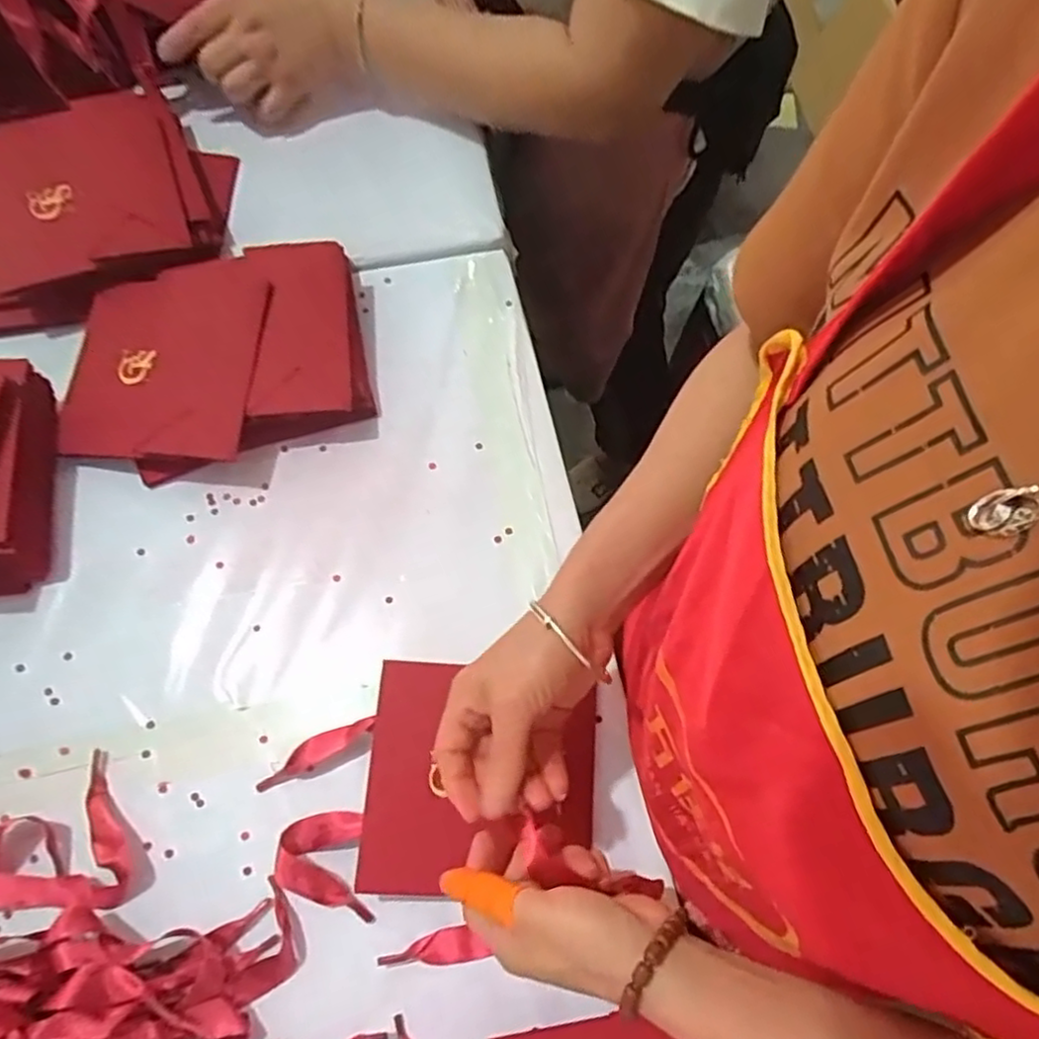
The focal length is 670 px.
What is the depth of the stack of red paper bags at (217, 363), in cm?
48.8
